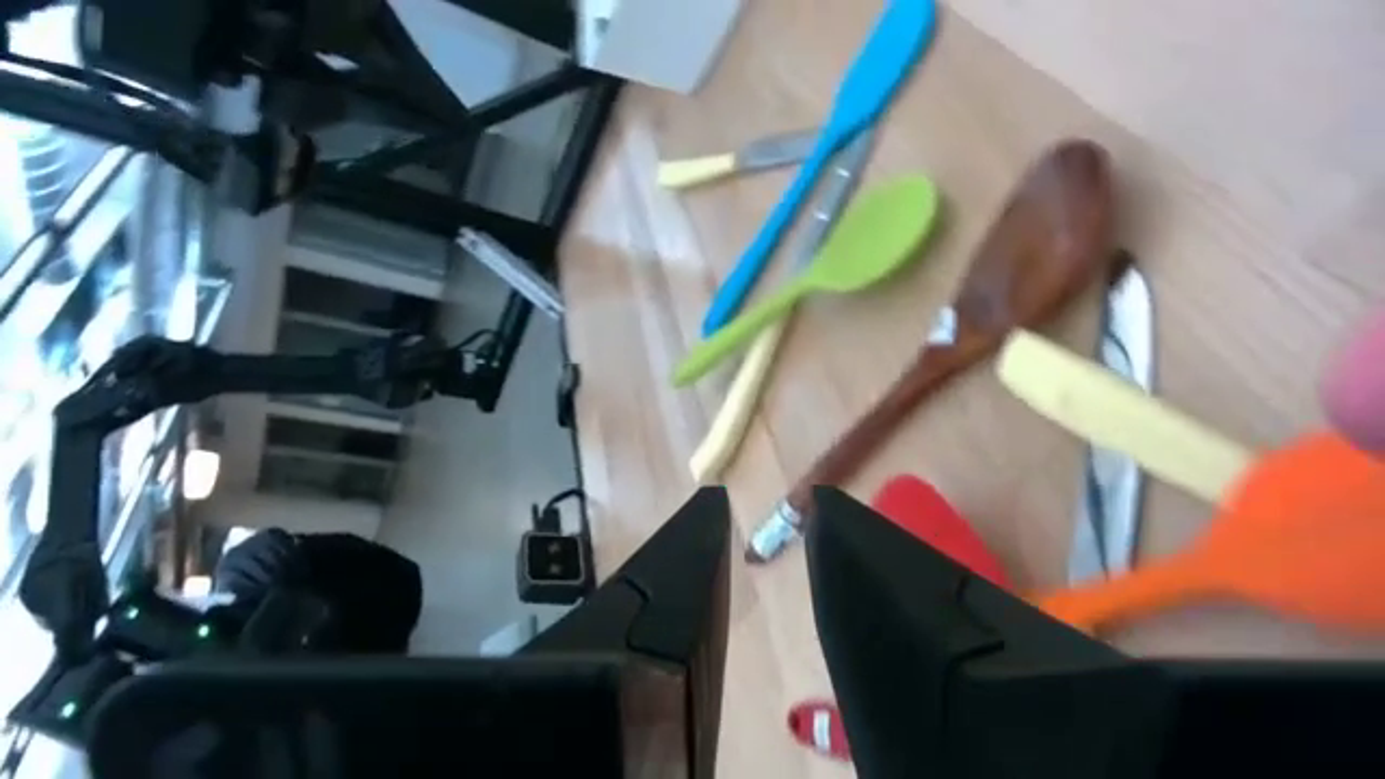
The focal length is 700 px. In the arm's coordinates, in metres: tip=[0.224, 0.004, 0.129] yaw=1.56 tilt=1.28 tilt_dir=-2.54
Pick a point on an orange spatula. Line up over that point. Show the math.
Orange spatula: pixel (1280, 531)
Where the gripper would land: (1203, 602)
Gap right in the image ~ 0.022 m
Gap up in the image ~ 0.008 m
Image right, in the arm's axes = (cos(yaw), sin(yaw)) = (cos(1.56), sin(1.56)) = (0.011, 1.000)
Image up, in the arm's axes = (-sin(yaw), cos(yaw)) = (-1.000, 0.011)
Move = gap right * image right + gap up * image up = 0.022 * (0.011, 1.000) + 0.008 * (-1.000, 0.011) = (-0.008, 0.022) m
Goal = tip + move = (0.224, 0.004) + (-0.008, 0.022) = (0.216, 0.026) m
Length of the move = sqrt((-0.008)**2 + 0.022**2) = 0.023 m
Already lined up (within 0.02 m)? 0.023 >= 0.02, so no
